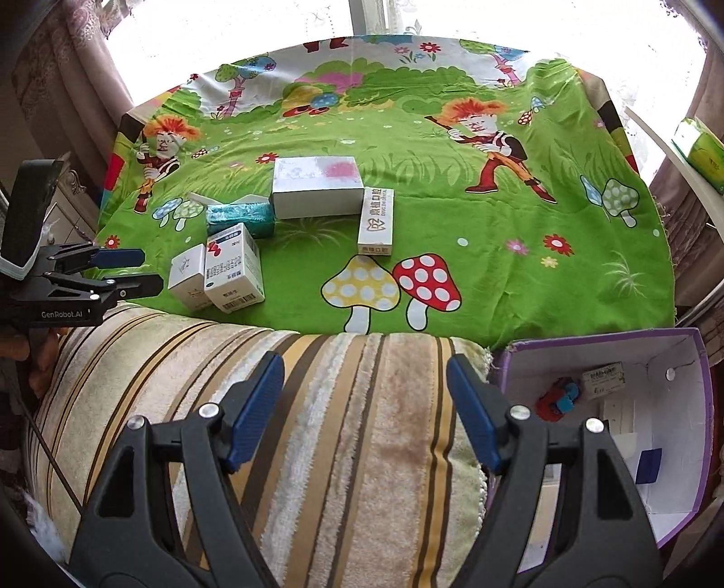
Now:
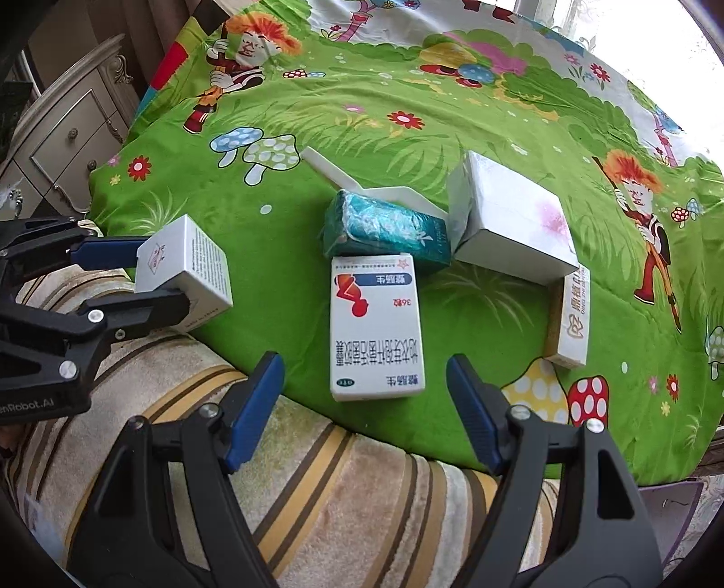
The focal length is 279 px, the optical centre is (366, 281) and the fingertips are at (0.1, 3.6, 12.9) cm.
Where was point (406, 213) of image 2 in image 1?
[243, 205]
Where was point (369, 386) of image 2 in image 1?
[219, 282]
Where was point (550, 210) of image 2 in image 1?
[339, 166]
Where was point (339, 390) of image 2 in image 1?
[206, 289]
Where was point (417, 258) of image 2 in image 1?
[249, 224]
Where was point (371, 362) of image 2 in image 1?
[221, 272]
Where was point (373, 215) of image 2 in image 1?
[222, 211]
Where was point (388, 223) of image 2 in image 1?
[230, 212]
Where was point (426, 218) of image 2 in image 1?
[257, 204]
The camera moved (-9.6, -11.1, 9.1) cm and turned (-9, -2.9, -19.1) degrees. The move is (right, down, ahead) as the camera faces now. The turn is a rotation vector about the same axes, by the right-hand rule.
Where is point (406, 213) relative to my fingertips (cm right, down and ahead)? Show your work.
Match in image 1: (243, 205)
Lens distortion: too large to triangulate
Estimated depth ≈ 14.8 cm
Right of the camera = (x − centre x) × depth / focal length = (406 − 366) × 14.8 / 279 = 2.1 cm
Down from the camera = (y − centre y) × depth / focal length = (213 − 281) × 14.8 / 279 = -3.6 cm
From the fingertips = (right, down, depth) − fingertips = (2.1, -3.6, 14.8) − (0.1, 3.6, 12.9) = (2.0, -7.2, 1.9) cm
Between the fingers? no
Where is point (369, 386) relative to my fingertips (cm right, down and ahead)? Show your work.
Match in image 1: (219, 282)
Lens distortion: noticeable, but triangulation still works here
Corrected for the turn = (219, 282) rotated by (9, 2.9, 19.1) degrees = (248, 193)
Disparity in y = 193 − 386 = -193 px
Pixels from centre = 193 − 281 = -88 px
Depth = (focal length × move down − pixels from centre × move ahead) / disparity = (279 × (-11.1) − (-88) × 9.1) / (-193) = (-3096.9 − (-800.8)) / (-193) = -2296.1 / (-193) = 11.9 cm
Right of the camera ≈ 0.2 cm
Down from the camera ≈ 4.7 cm
From the fingertips = (right, down, depth) − fingertips = (0.2, 4.7, 11.9) − (0.1, 3.6, 12.9) = (0.1, 1.1, -1.0) cm
Between the fingers? yes
